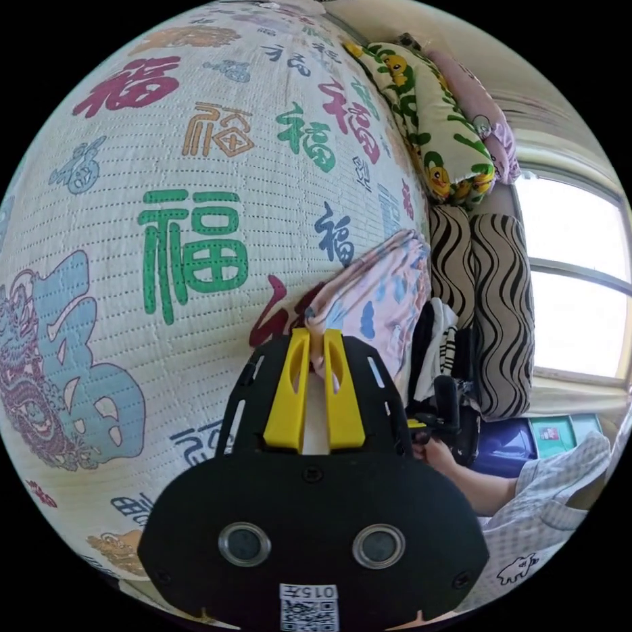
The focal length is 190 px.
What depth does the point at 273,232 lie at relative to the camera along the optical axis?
150 mm

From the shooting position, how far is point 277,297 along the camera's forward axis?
0.523ft

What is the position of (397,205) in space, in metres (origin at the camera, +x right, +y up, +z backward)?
(0.179, 0.245, -0.357)

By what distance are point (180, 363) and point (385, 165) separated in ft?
1.541

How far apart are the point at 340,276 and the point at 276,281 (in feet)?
0.245

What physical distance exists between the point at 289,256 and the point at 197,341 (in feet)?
0.340

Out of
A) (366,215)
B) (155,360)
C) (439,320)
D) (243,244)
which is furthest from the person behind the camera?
(439,320)

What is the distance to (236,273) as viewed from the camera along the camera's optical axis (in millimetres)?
133

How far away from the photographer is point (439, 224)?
0.622 metres

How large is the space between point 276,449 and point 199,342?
3.74 inches

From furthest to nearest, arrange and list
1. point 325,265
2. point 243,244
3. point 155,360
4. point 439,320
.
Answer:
point 439,320
point 325,265
point 243,244
point 155,360

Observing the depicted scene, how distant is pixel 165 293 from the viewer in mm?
99

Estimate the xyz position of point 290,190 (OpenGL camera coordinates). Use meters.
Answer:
(-0.024, 0.117, -0.155)

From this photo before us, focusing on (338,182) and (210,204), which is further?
(338,182)

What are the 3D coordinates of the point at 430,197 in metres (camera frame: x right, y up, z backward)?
(0.489, 0.515, -0.633)

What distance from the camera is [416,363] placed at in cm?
51.8

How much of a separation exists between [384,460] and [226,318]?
0.129 m

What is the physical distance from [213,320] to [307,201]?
0.143 metres

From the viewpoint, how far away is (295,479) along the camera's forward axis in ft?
0.138

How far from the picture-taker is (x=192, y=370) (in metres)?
0.114

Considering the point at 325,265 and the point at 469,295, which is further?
the point at 469,295

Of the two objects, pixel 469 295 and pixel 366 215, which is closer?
pixel 366 215

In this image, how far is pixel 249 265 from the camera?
139 mm
